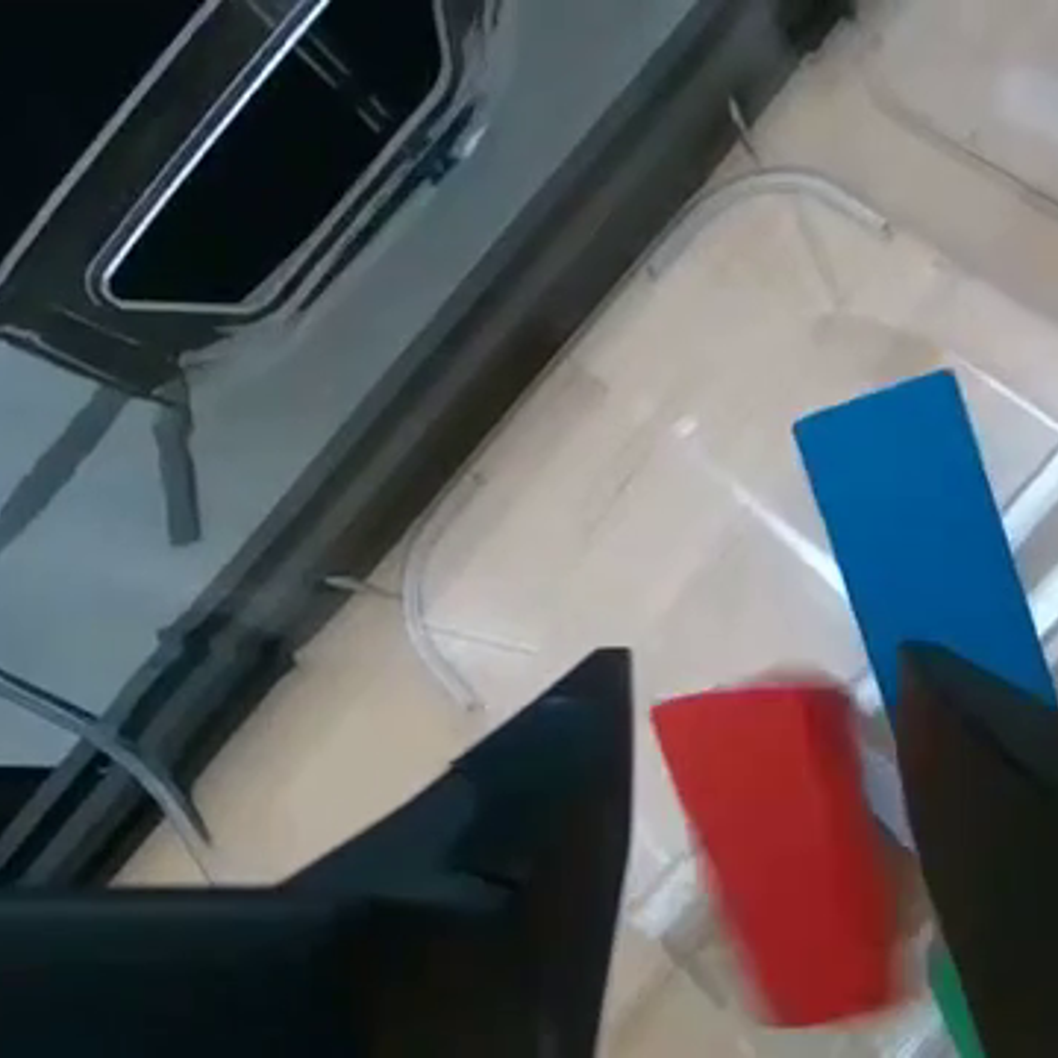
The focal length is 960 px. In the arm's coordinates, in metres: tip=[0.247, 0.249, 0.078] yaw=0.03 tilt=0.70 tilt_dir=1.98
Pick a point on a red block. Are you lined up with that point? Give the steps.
Red block: at (756, 739)
Where the gripper would land, going straight down: (851, 754)
Gap right in the picture ≈ -0.013 m
Gap up in the picture ≈ 0.001 m
Picture right, in the arm's axes = (cos(yaw), sin(yaw)) = (cos(0.03), sin(0.03)) = (1.000, 0.030)
Picture up, in the arm's axes = (-sin(yaw), cos(yaw)) = (-0.030, 1.000)
Move = gap right · picture right + gap up · picture up = -0.013 · (1.000, 0.030) + 0.001 · (-0.030, 1.000) = (-0.013, 0.001) m
Goal = tip + move = (0.247, 0.249) + (-0.013, 0.001) = (0.234, 0.250) m
Length of the move = √((-0.013)² + 0.001²) = 0.013 m
Lined up (within 0.02 m)? 0.013 < 0.02, so yes
